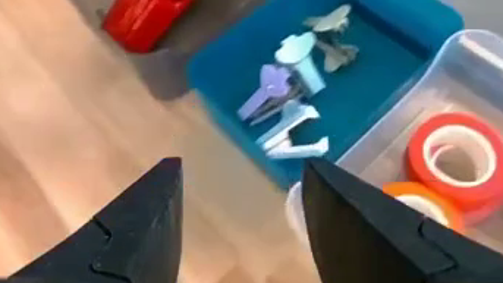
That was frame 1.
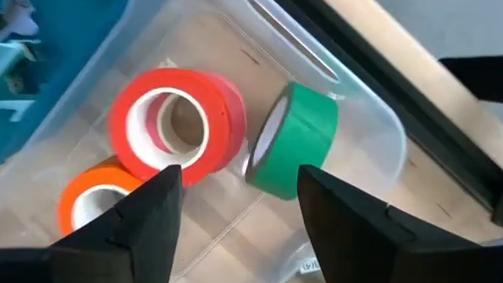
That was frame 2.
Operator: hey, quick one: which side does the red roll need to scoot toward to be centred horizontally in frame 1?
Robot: Left.
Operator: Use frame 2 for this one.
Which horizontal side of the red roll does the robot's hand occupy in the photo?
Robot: Right.
